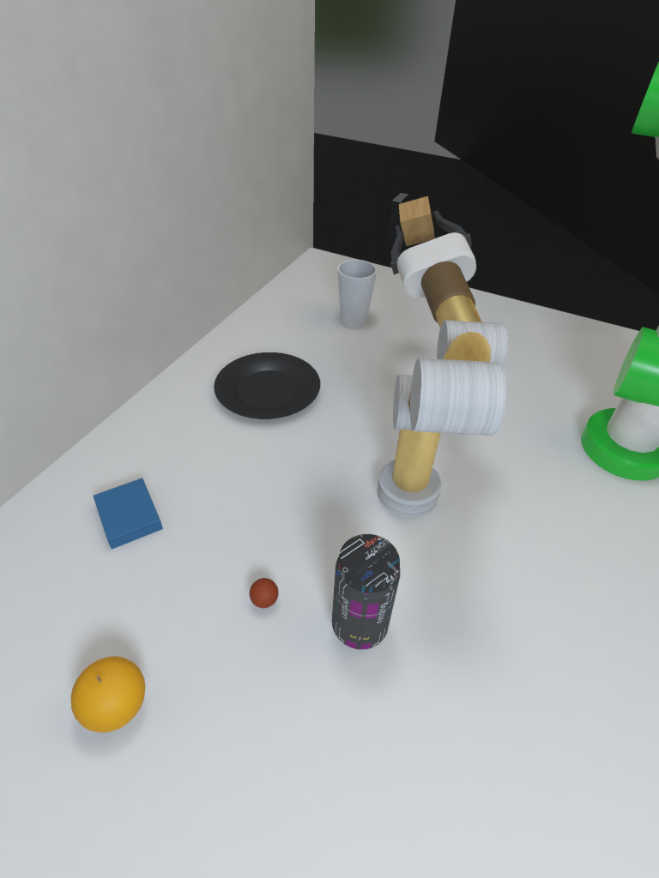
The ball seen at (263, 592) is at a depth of 0.60 m.
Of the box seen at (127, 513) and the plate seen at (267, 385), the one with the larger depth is the plate.
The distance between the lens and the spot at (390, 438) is 0.83 m.
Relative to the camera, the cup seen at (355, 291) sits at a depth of 0.97 m.
